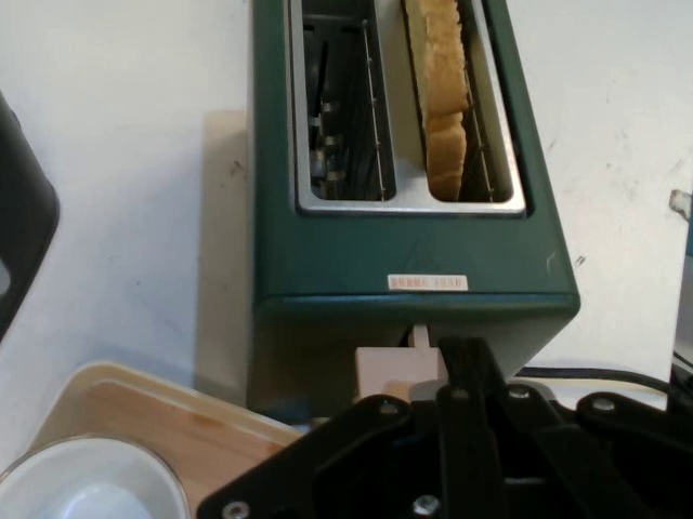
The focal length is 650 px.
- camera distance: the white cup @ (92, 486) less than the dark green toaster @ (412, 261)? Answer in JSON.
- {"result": false}
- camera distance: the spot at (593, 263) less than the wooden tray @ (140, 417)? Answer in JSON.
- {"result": false}
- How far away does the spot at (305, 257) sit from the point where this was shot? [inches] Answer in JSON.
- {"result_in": 9.6}
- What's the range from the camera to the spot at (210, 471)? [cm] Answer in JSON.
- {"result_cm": 35.5}
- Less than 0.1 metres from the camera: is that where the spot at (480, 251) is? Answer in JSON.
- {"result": false}
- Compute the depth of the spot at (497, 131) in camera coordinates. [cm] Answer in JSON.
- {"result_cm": 28.7}
